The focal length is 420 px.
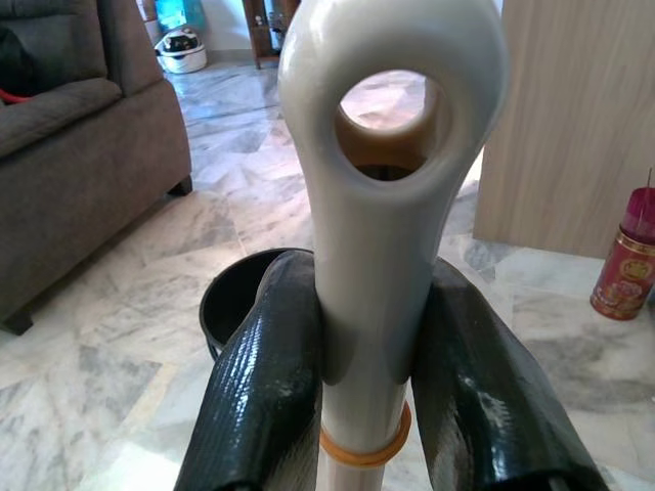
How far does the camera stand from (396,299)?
68 millimetres

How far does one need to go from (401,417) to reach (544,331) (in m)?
1.061

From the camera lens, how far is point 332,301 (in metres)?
0.072

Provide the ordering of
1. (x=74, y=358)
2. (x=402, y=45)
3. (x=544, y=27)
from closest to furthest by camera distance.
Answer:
1. (x=402, y=45)
2. (x=544, y=27)
3. (x=74, y=358)

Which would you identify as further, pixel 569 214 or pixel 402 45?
pixel 569 214

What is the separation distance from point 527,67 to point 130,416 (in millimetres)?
1259

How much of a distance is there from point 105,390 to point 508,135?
123.2 cm

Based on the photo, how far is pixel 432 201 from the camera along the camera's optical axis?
0.062m

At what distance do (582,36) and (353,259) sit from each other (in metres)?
1.100

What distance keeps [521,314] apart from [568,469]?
111.0 cm

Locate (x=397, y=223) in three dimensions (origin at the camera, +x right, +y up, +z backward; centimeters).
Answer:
(1.0, 0.2, -6.1)

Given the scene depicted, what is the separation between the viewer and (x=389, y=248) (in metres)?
0.063

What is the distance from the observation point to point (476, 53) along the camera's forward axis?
7.1 cm

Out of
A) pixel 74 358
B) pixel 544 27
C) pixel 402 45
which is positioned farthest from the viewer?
pixel 74 358

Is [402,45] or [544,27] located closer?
[402,45]

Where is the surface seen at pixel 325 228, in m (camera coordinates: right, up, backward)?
(-0.001, 0.002, -0.065)

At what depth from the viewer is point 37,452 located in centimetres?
92.3

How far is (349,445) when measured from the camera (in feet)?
0.327

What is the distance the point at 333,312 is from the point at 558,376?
1034 mm

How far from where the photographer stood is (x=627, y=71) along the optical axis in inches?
35.76

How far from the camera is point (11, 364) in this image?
113.1cm

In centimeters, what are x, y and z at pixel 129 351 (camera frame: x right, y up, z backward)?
(-55.0, -31.0, -111.9)
